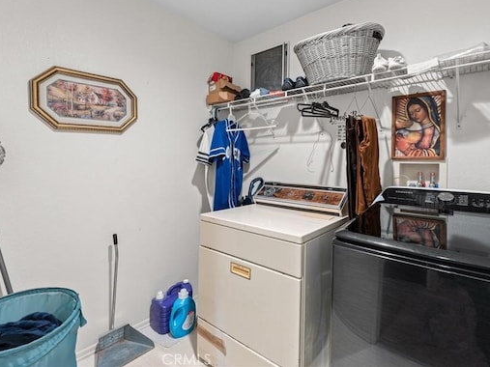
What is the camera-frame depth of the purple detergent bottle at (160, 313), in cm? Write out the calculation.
Opposite edges: (162, 291), (157, 333)
True size across the line of sight ≈ 33.1 cm
Apparent size = sqrt((162 - 157)^2 + (333 - 291)^2) = 42 px
Focal length ≈ 250 px
Depth = focal length * true size / apparent size = 250 * 33.1 / 42 = 197.0 cm
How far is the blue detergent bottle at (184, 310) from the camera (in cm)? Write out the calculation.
Opposite edges: (182, 288), (181, 338)
True size across the line of sight ≈ 38.8 cm
Apparent size = sqrt((182 - 181)^2 + (338 - 288)^2) = 50 px
Depth = focal length * true size / apparent size = 250 * 38.8 / 50 = 194.0 cm
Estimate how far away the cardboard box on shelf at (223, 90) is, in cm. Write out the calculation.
Opposite edges: (206, 95), (240, 88)
True size across the line of sight ≈ 32.2 cm
Apparent size = sqrt((240 - 206)^2 + (95 - 88)^2) = 35 px
Depth = focal length * true size / apparent size = 250 * 32.2 / 35 = 230.0 cm
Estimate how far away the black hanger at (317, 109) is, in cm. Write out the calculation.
Opposite edges: (296, 108), (339, 110)
True size across the line of sight ≈ 29.4 cm
Apparent size = sqrt((339 - 296)^2 + (110 - 108)^2) = 43 px
Depth = focal length * true size / apparent size = 250 * 29.4 / 43 = 170.9 cm
